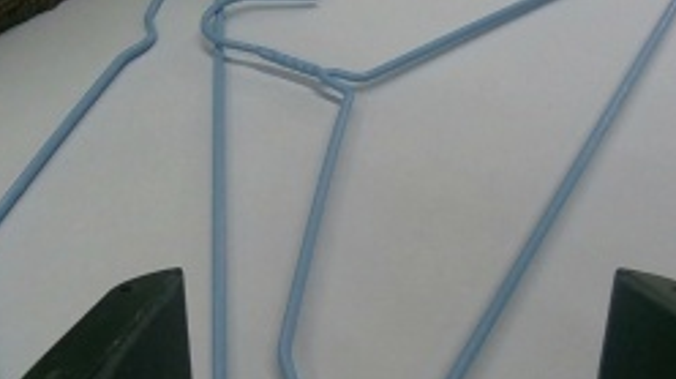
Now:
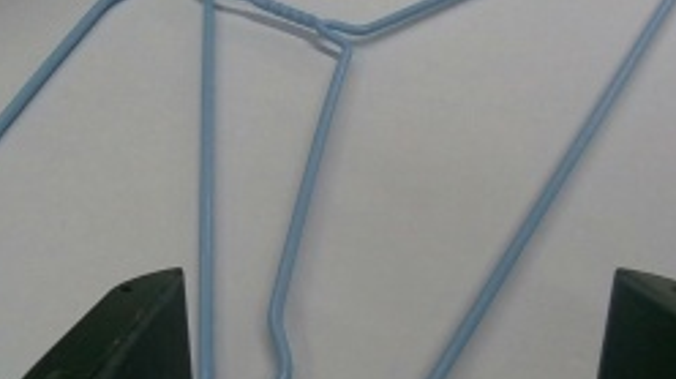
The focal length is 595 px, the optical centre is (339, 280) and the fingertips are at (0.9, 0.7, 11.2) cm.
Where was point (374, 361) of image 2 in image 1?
out of view
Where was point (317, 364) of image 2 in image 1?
out of view
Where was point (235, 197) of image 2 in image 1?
[246, 238]
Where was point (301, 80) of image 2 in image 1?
[306, 126]
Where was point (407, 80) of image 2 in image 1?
[406, 122]
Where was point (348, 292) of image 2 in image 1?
[354, 325]
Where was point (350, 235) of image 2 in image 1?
[355, 271]
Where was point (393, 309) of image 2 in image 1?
[397, 340]
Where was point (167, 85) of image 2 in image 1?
[181, 135]
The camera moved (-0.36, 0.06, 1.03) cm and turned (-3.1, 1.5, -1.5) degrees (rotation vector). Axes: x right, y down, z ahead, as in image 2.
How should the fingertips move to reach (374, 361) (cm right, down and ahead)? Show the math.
In image 1: out of view, so can't triangulate
Estimated depth ≈ 17.7 cm
Right of the camera = (x - centre x) * depth / focal length = (374 - 339) * 17.7 / 595 = 1.0 cm
Down from the camera = (y - centre y) * depth / focal length = (361 - 280) * 17.7 / 595 = 2.4 cm
From the fingertips = (right, down, depth) - fingertips = (1.0, 2.4, 17.7) - (0.9, 0.7, 11.2) = (0.1, 1.7, 6.5) cm
Would the fingertips close on that exact spot? no
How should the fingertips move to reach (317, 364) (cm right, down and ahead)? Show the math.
In image 1: out of view, so can't triangulate
Estimated depth ≈ 17.7 cm
Right of the camera = (x - centre x) * depth / focal length = (317 - 339) * 17.7 / 595 = -0.7 cm
Down from the camera = (y - centre y) * depth / focal length = (364 - 280) * 17.7 / 595 = 2.5 cm
From the fingertips = (right, down, depth) - fingertips = (-0.7, 2.5, 17.7) - (0.9, 0.7, 11.2) = (-1.6, 1.8, 6.5) cm
Would the fingertips close on that exact spot? no
